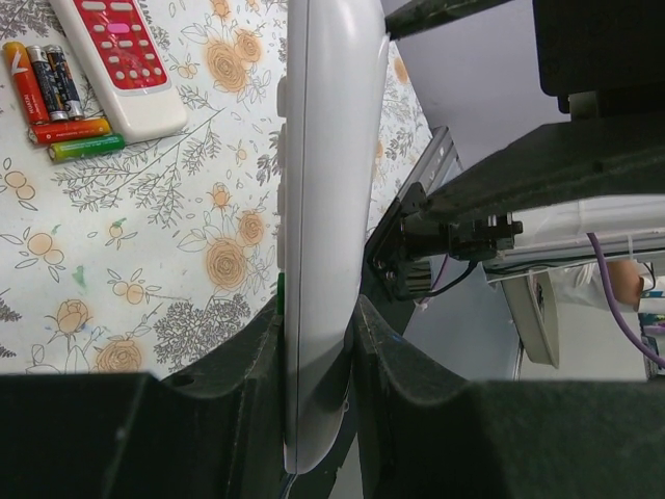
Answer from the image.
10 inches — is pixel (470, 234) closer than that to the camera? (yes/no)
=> No
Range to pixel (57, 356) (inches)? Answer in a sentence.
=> From the lens, pixel (57, 356) is about 8.8 inches away.
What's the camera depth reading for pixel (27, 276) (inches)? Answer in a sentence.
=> Pixel (27, 276) has a depth from the camera of 8.6 inches.
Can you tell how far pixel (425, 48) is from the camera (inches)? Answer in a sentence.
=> The camera sees pixel (425, 48) at a depth of 26.1 inches.
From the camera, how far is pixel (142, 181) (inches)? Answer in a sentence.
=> In camera coordinates, pixel (142, 181) has a depth of 10.9 inches.
